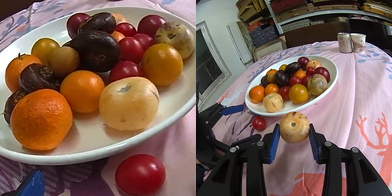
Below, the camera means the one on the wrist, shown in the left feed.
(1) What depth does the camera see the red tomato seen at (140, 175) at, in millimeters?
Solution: About 111 mm.
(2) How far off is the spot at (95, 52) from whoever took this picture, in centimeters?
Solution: About 16.9 cm.
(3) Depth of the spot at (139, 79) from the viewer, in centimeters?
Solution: About 14.4 cm.
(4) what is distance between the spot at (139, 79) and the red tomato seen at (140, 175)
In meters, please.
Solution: About 0.067 m.
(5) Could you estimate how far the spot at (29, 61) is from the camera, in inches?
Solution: About 8.1 in.
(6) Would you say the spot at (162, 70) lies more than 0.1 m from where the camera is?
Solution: Yes.
